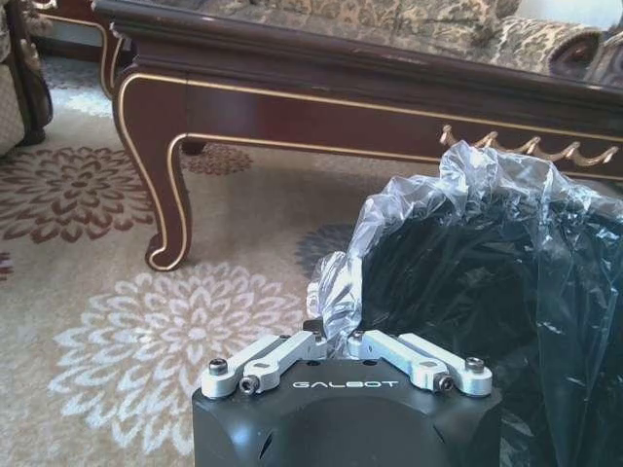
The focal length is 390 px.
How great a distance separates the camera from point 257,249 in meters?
0.972

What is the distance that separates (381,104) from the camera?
722mm

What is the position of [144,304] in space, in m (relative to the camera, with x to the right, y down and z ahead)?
(-0.331, 0.129, 0.751)

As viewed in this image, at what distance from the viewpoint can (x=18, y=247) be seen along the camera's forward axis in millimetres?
824

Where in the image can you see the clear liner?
(408,223)

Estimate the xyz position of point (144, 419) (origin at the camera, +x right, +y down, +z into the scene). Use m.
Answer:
(-0.247, 0.266, 0.558)

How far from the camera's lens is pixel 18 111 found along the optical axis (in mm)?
1126

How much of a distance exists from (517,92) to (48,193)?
3.797 feet

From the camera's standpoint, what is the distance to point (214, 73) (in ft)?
2.100

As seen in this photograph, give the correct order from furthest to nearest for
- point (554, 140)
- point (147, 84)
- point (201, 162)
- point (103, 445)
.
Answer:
1. point (201, 162)
2. point (554, 140)
3. point (147, 84)
4. point (103, 445)

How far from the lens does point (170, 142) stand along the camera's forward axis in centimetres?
69.3

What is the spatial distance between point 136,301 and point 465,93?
0.758 m

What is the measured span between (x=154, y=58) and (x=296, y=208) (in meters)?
0.646

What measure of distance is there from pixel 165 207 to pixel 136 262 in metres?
0.174

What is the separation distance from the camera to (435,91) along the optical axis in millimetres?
724

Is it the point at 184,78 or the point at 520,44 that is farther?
the point at 520,44

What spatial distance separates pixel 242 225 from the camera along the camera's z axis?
105.6cm

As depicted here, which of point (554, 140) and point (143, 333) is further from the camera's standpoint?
point (554, 140)
